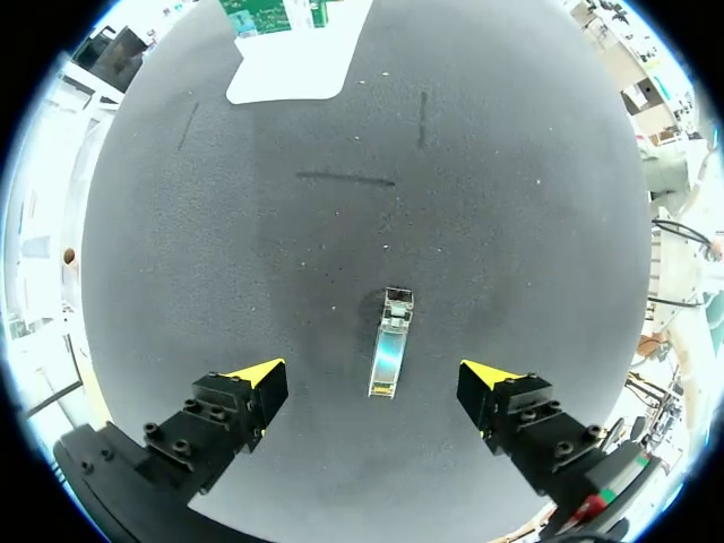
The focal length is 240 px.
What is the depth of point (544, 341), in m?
0.125
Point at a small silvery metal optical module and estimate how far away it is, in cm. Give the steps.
Position in the image: (390, 341)
Edge pixels: (375, 340), (405, 346)
Span in pixels = sqrt((405 - 375)**2 + (346 - 340)**2) = 31 px
Actual span ~ 1.5 cm
Depth = focal length * actual span / span in pixels = 240 * 1.5 / 31 = 11.6 cm
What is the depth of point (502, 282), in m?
0.122
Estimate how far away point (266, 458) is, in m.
0.121
